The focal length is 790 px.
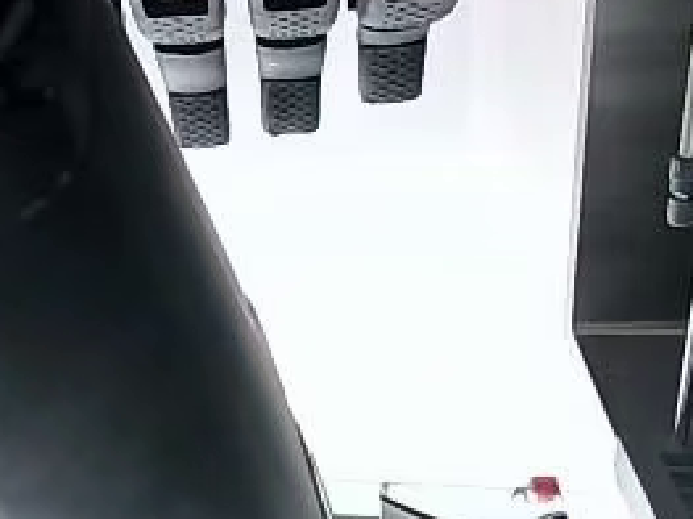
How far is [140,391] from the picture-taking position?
0.064 metres

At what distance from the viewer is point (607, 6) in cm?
53.2

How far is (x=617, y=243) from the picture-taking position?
0.605m

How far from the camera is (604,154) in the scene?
576mm

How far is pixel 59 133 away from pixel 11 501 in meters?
0.034

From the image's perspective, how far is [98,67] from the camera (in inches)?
2.20

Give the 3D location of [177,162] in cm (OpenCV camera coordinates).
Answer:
(-1.4, -0.8, 6.4)

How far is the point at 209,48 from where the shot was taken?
0.514 feet

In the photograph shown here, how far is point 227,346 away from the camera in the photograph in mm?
69

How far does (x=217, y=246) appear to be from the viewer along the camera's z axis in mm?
68

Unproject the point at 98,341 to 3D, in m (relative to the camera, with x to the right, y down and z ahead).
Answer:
(-0.019, 0.006, 0.060)

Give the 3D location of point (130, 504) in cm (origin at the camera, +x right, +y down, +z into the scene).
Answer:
(-1.9, 2.2, 6.9)

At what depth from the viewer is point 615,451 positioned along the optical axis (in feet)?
1.828
